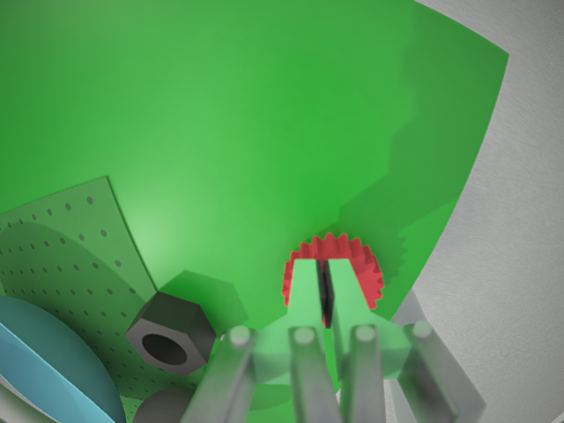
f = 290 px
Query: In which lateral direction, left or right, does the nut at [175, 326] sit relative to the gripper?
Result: Left.
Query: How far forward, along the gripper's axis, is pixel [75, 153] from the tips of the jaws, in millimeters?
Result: Roughly 21 mm.
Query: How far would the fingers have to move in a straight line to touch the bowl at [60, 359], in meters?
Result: Roughly 0.147 m.
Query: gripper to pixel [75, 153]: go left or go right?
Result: Left.
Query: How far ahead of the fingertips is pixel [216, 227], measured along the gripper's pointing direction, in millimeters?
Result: Roughly 19 mm.
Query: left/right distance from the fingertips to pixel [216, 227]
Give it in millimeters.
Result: Left by 41 mm.
